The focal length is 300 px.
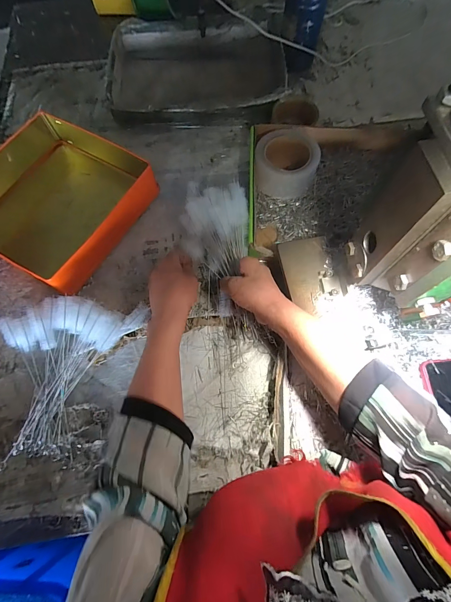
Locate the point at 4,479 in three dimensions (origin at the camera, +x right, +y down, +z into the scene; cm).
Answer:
(-28.9, 23.3, 38.5)

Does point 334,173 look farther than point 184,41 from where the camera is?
No

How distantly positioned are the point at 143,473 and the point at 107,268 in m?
0.325

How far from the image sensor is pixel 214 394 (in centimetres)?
42.6

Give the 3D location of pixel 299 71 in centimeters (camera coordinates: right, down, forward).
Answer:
(16.7, -51.6, 66.3)

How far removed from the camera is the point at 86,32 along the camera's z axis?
29.38 inches

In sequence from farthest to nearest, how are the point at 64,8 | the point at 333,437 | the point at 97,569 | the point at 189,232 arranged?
the point at 64,8 → the point at 189,232 → the point at 333,437 → the point at 97,569

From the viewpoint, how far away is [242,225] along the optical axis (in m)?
0.454

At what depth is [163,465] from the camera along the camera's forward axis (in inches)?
11.36

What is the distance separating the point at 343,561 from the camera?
0.218m

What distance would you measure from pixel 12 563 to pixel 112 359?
293mm

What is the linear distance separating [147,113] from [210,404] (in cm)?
55.0

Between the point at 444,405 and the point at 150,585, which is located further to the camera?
the point at 444,405

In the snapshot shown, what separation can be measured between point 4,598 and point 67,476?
11.5cm

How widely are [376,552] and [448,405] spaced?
11.09 inches

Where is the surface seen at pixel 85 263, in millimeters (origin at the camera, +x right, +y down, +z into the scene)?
(-214, -58, 453)

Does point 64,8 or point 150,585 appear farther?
point 64,8

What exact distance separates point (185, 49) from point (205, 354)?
0.709m

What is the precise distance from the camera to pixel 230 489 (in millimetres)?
267

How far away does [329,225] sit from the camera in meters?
0.501

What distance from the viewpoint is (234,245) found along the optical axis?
44.6cm

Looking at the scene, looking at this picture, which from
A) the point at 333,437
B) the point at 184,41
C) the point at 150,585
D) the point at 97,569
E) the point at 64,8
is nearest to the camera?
the point at 150,585

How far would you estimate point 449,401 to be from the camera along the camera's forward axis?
39.7 cm
